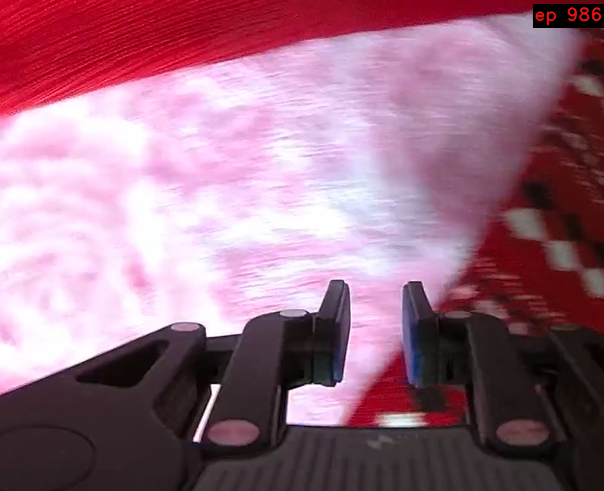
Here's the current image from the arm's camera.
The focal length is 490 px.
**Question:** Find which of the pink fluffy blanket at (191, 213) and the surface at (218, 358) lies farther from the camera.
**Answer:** Of the pair the pink fluffy blanket at (191, 213) and the surface at (218, 358), the one farther out is the pink fluffy blanket at (191, 213).

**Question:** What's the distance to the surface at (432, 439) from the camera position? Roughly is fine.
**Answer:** From the viewpoint of this photo, the surface at (432, 439) is 6 cm away.

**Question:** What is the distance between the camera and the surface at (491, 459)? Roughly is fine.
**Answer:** The depth of the surface at (491, 459) is 6 cm.

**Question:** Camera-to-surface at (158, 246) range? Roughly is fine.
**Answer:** In this image, the depth of the surface at (158, 246) is roughly 21 cm.

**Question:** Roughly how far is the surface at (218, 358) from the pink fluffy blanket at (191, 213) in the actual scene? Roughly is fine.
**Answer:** The vector from the surface at (218, 358) to the pink fluffy blanket at (191, 213) has a length of 13 cm.

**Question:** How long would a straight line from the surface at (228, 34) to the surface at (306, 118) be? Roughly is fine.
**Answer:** The straight-line distance between the surface at (228, 34) and the surface at (306, 118) is 6 cm.

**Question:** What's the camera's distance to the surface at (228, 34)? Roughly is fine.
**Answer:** Looking through the camera, the surface at (228, 34) is about 23 cm away.

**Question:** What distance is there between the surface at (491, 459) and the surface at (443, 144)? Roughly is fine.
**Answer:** The straight-line distance between the surface at (491, 459) and the surface at (443, 144) is 19 cm.

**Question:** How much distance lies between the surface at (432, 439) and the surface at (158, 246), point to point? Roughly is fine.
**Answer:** Going straight from the surface at (432, 439) to the surface at (158, 246) covers 17 cm.

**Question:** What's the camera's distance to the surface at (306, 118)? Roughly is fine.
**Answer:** Measured from the camera, the surface at (306, 118) is 23 cm away.

